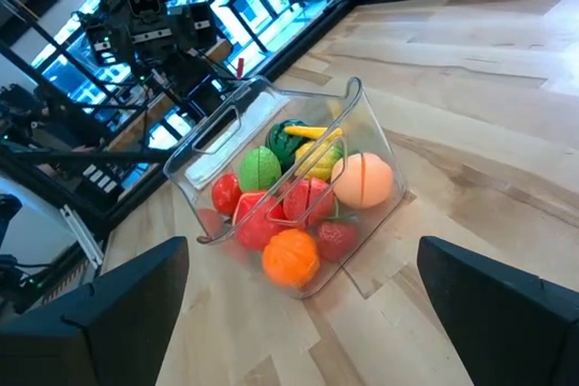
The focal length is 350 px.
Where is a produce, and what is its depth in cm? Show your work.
Location: (290, 253)
Edges: (290, 229), (290, 285)
Size in pixels = 285 - 229 = 56 px
Actual size ≈ 4.5 cm
Distance from the camera = focal length × actual size / size in pixels = 350 × 4.5 / 56 = 28.1 cm
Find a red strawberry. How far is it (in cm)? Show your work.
Location: (338, 234)
Edges: (317, 241), (357, 241)
Size in pixels = 357 - 317 = 40 px
Actual size ≈ 3.5 cm
Distance from the camera = focal length × actual size / size in pixels = 350 × 3.5 / 40 = 30.6 cm
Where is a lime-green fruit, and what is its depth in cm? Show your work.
Location: (258, 173)
Edges: (239, 170), (280, 166)
Size in pixels = √((280 - 239)² + (170 - 166)²) = 41 px
Actual size ≈ 4.5 cm
Distance from the camera = focal length × actual size / size in pixels = 350 × 4.5 / 41 = 38.4 cm
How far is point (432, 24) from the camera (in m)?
0.471
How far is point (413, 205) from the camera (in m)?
0.290
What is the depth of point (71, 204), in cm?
70.7
